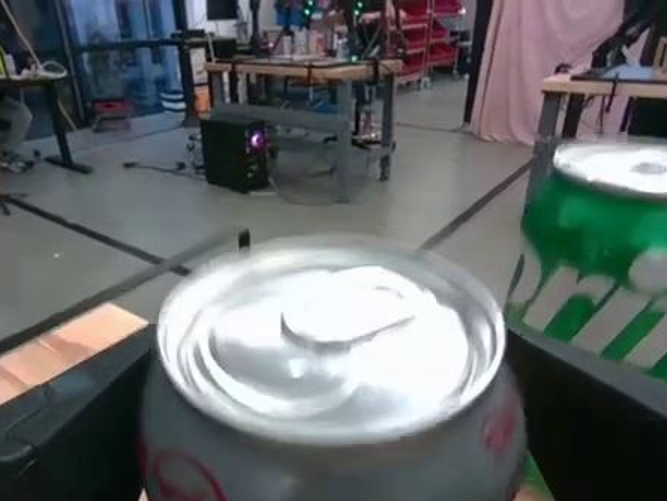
The gripper's remaining advance to be level with the Sprite can at pixel <642, 270> is 2.4 centimetres.
The side offset from the fingertips to the silver can at pixel <327, 374> works out to 0.6 centimetres left.
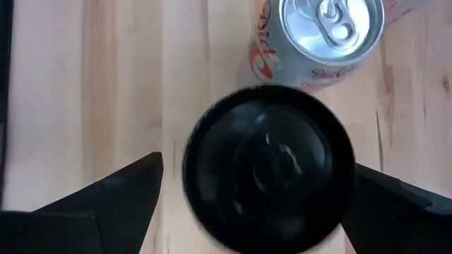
The gripper's remaining advance to be level with the Diet Coke can at pixel <321, 38> is 2.4 centimetres.
The side offset from the fingertips to the Diet Coke can at pixel <321, 38> works out to 3.7 centimetres right.
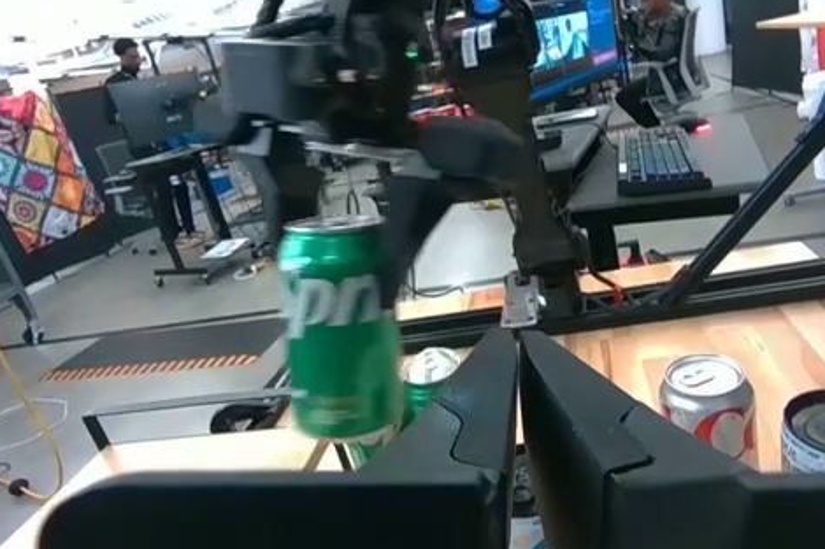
The gripper's remaining advance to be level with the green can at pixel <339, 341> is 17.4 centimetres.
The side offset from the fingertips to the green can at pixel <339, 341> works out to 7.8 centimetres left.
